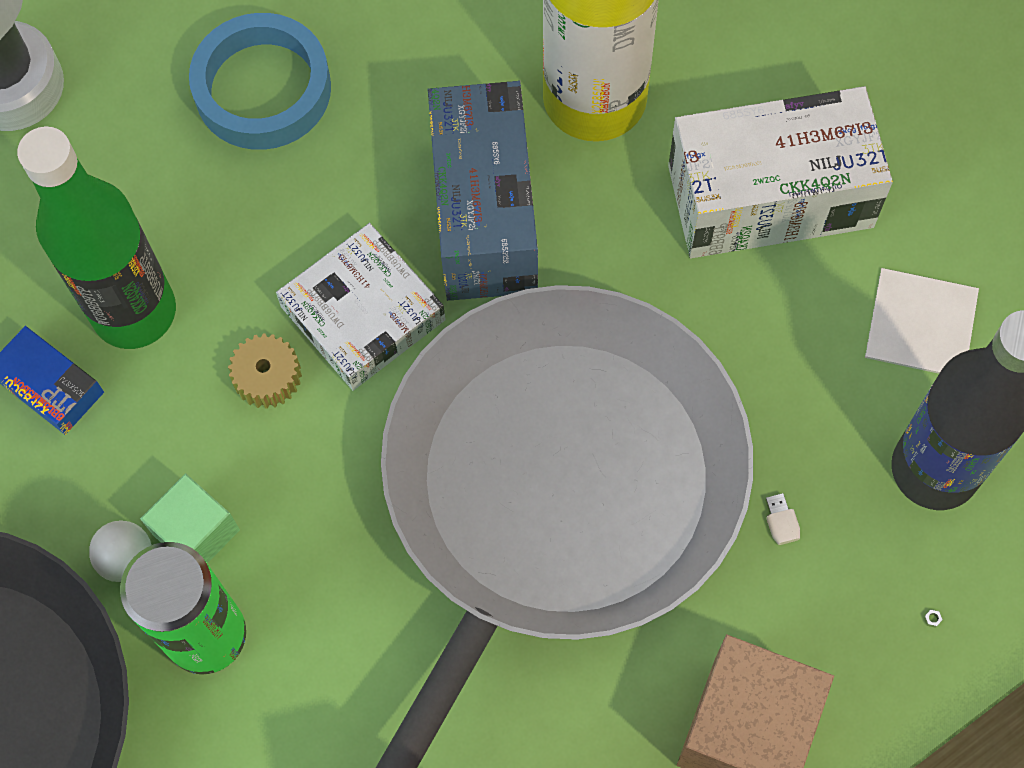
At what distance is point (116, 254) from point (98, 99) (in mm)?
239

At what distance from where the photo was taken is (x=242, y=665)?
1.112 meters

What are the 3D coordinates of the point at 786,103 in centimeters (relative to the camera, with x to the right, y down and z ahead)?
(18.6, -19.0, 117.0)

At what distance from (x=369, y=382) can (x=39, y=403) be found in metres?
0.220

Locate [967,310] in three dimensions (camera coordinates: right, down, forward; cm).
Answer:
(31.4, -5.1, 118.9)

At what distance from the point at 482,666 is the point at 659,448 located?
0.615ft

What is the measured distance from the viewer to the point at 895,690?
1.100 m

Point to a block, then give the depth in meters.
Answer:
[191,519], 1.105 meters

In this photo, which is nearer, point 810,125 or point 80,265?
point 80,265

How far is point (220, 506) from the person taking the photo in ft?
3.634

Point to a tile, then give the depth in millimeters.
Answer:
(920,321), 1186 millimeters

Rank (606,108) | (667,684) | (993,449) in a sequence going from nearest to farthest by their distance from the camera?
(993,449) → (667,684) → (606,108)

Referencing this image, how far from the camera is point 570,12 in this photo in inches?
43.23

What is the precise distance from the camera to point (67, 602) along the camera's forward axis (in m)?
1.107

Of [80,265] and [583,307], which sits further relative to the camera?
[583,307]

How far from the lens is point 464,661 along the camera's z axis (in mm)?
1062

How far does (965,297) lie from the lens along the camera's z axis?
1192 mm

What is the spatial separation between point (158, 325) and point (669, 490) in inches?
14.36

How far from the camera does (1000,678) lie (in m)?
1.102
